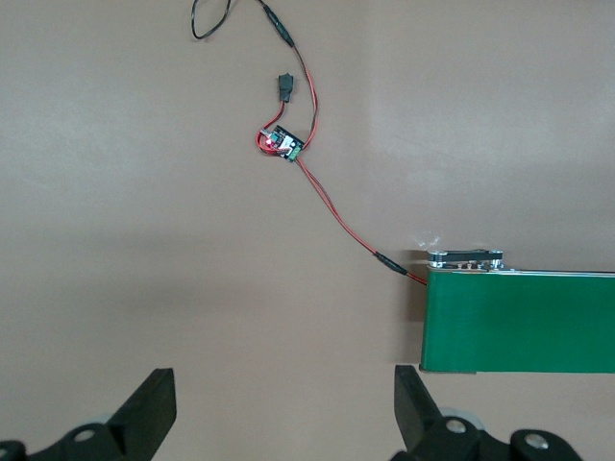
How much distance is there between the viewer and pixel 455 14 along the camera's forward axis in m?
0.54

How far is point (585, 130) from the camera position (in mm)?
570

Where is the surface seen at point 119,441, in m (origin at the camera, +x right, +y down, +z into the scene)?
(-0.057, 0.062, 0.110)

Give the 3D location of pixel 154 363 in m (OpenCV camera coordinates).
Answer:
(-0.253, 0.209, 0.599)

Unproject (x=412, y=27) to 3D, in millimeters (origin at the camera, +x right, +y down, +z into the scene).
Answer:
(150, -304, 542)

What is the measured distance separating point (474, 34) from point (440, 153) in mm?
179

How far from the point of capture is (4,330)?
22.93 inches

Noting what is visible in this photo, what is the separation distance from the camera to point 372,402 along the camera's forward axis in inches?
24.42

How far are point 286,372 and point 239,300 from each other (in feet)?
0.47

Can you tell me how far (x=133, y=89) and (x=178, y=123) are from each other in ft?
0.26

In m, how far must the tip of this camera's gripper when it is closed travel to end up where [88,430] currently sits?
0.08

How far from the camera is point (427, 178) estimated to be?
573 mm

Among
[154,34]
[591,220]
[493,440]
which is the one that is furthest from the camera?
[591,220]

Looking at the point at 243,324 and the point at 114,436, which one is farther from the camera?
the point at 243,324

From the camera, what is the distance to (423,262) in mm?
590

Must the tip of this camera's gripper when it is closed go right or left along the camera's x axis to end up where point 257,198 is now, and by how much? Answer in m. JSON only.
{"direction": "left", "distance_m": 0.071}

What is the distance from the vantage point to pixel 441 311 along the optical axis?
53.2 centimetres

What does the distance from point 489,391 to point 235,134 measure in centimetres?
59.0

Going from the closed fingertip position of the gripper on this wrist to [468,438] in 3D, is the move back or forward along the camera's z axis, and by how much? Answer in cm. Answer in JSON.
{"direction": "back", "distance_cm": 6.5}

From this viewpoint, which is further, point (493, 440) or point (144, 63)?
point (144, 63)

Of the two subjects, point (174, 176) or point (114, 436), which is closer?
point (114, 436)

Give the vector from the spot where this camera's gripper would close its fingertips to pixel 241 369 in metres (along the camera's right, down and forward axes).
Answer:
(-0.102, 0.157, 0.441)

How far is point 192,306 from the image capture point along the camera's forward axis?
588mm

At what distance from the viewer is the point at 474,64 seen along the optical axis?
1.810 ft

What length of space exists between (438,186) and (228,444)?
21.50 inches

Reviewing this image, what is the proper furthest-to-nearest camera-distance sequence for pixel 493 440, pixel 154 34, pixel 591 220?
pixel 591 220
pixel 154 34
pixel 493 440

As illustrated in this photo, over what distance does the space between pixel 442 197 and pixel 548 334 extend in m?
0.25
